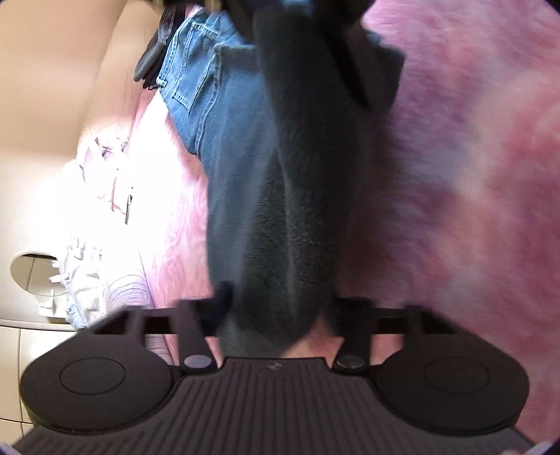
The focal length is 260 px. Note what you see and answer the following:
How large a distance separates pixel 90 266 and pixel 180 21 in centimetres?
85.2

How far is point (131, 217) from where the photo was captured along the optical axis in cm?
78.3

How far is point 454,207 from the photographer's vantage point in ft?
0.310

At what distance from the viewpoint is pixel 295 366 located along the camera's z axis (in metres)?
0.060

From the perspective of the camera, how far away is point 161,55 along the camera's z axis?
0.633 meters

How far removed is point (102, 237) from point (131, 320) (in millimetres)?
778

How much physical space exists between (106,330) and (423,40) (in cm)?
20.0

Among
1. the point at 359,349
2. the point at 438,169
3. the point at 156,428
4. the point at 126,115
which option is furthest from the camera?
the point at 126,115

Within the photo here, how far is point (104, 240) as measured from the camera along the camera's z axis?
0.676 meters

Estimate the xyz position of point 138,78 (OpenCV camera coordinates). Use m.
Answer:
(-0.498, -0.548, 0.706)

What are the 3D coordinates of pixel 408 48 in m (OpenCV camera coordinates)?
(0.072, -0.103, 0.105)

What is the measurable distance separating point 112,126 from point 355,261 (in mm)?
1198

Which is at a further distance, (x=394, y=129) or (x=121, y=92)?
(x=121, y=92)

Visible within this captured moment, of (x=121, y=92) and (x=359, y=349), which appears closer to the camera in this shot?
(x=359, y=349)

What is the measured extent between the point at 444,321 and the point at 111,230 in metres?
0.860

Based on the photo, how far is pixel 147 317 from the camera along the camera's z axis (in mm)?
84

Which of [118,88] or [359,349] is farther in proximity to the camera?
[118,88]

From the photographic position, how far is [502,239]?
0.251ft

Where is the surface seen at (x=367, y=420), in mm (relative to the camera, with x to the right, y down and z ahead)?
(18, 39, 41)

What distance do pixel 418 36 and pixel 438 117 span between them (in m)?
0.056

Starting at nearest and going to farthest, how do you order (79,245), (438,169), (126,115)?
(438,169) < (79,245) < (126,115)

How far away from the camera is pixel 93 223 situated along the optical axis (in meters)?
0.689

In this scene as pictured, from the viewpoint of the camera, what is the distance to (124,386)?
47 millimetres
